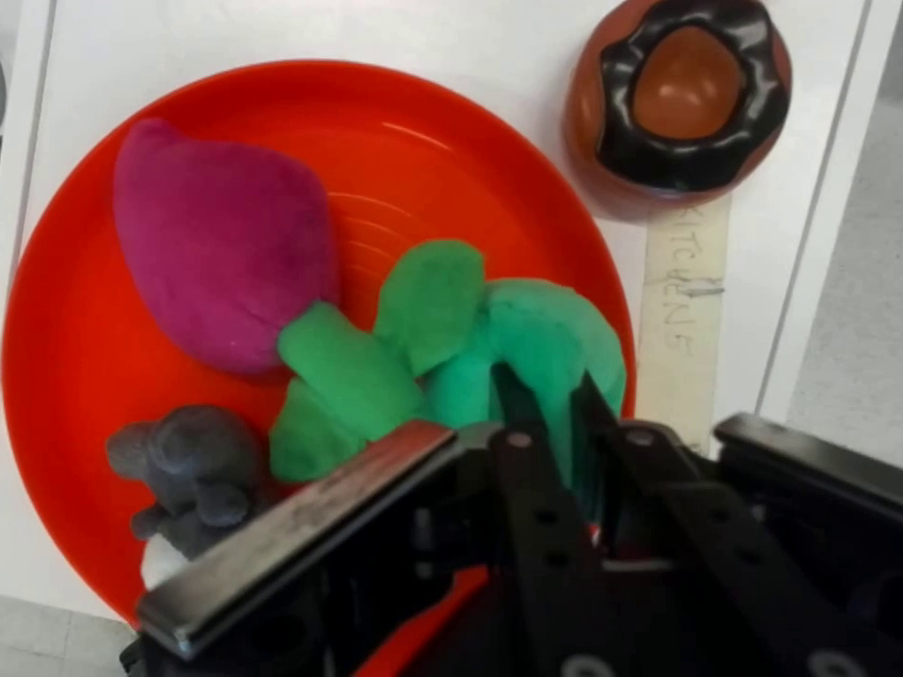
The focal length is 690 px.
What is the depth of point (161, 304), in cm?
18.6
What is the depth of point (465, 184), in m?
0.21
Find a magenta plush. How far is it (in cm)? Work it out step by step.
Location: (222, 208)
Opposite edges: (116, 223), (339, 285)
Apparent size = √((339 − 116)² + (285 − 223)²) = 231 px
True size ≈ 6.4 cm
Distance = focal length × true size ÷ apparent size = 690 × 6.4 ÷ 231 = 19.1 cm
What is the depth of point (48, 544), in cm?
23.1
